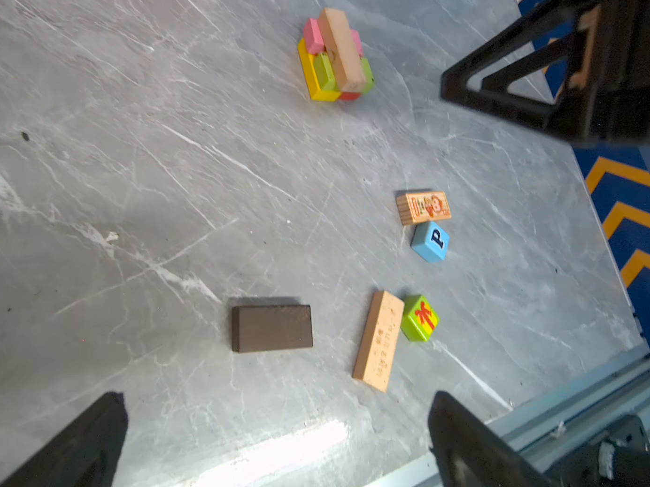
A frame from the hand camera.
How much larger is the depth of the green cube seen at (419, 319) than that of point (71, 152)? Roughly is fine. Answer in a sentence. It's 11 cm deeper.
What's the camera depth reading for the dark brown block? Roughly is fine. Tell me briefly. 23 cm from the camera.
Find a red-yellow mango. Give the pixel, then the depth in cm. There isn't a red-yellow mango in this view.
Where in the image can you see the tower? (336, 56)
